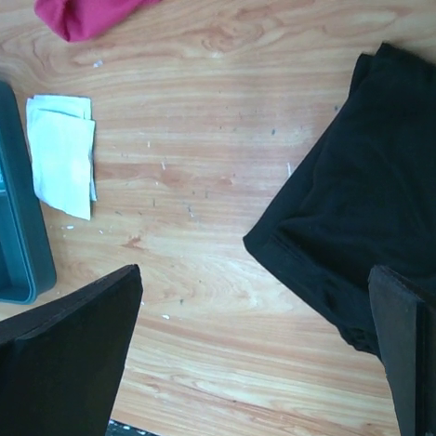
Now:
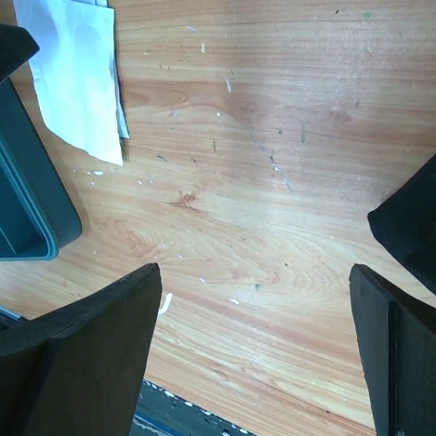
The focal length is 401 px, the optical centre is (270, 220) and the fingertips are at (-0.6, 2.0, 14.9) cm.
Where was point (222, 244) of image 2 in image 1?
[158, 271]
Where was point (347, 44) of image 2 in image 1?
[227, 143]
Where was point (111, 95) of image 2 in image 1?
[87, 172]
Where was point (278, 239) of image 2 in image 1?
[194, 263]
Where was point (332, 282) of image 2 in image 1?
[229, 289]
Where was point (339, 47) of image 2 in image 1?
[223, 145]
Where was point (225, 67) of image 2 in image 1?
[161, 155]
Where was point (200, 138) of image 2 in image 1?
[145, 198]
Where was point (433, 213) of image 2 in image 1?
[271, 229]
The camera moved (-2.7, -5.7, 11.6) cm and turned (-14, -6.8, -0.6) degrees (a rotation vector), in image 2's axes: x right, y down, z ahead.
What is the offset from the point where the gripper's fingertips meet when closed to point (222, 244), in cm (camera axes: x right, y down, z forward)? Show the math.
Same point in image 1: (158, 271)
Lens distortion: small
Corrected for the turn = (158, 271) rotated by (14, 6.8, 0.6) degrees = (208, 171)
Shift in y = 171 - 244 = -73 px
Pixels from centre = 171 - 220 = -49 px
Depth = (focal length * move down - pixels from centre * move ahead) / shift = (401 * (-5.7) - (-49) * 11.6) / (-73) = (-2285.7 - (-568.4)) / (-73) = -1717.3 / (-73) = 23.5 cm
Right of the camera = (x - centre x) * depth / focal length = (222 - 270) * 23.5 / 401 = -2.8 cm
Down from the camera = (y - centre y) * depth / focal length = (244 - 220) * 23.5 / 401 = 1.4 cm
Offset = (right, down, depth) - fingertips = (-2.8, 1.4, 23.5) - (-0.6, 2.0, 14.9) = (-2.2, -0.6, 8.6) cm
If I closed now, would that point be between the fingertips? no
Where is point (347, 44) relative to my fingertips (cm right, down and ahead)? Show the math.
Same point in image 1: (227, 143)
Lens distortion: small
Corrected for the turn = (227, 143) rotated by (14, 6.8, 0.6) degrees = (275, 35)
Shift in x = 275 - 347 = -72 px
Pixels from centre = 275 - 270 = 5 px
Depth = (focal length * move right - pixels from centre * move ahead) / shift = (401 * (-2.7) - 5 * 11.6) / (-72) = (-1082.7 - 58) / (-72) = -1140.7 / (-72) = 15.8 cm
Right of the camera = (x - centre x) * depth / focal length = (347 - 270) * 15.8 / 401 = 3.0 cm
Down from the camera = (y - centre y) * depth / focal length = (44 - 220) * 15.8 / 401 = -6.9 cm
Offset = (right, down, depth) - fingertips = (3.0, -6.9, 15.8) - (-0.6, 2.0, 14.9) = (3.6, -8.9, 0.9) cm
If I closed now, would that point be between the fingertips? no
